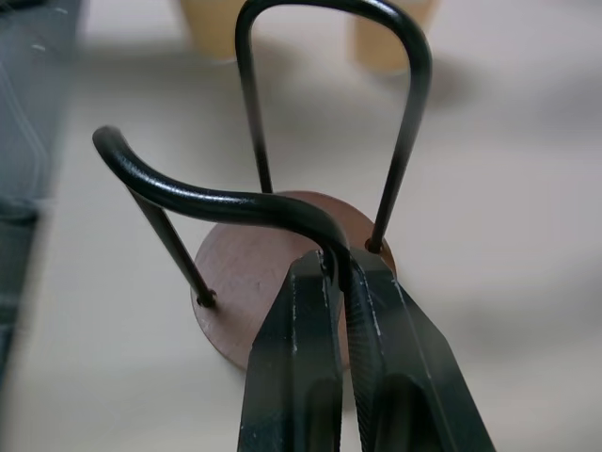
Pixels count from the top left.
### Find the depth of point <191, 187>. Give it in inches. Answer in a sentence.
Relative to the camera, point <191, 187> sits at a depth of 2.6 in.

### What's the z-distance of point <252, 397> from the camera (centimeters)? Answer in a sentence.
From where the picture was taken, point <252, 397> is about 5.9 cm away.

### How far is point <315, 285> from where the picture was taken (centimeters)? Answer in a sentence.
The camera sees point <315, 285> at a depth of 7.5 cm.

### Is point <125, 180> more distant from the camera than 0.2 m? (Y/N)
N

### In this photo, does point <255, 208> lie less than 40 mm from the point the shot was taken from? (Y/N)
N

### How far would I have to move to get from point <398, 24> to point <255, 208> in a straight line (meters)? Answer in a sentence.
As the crow flies, point <398, 24> to point <255, 208> is 0.065 m.

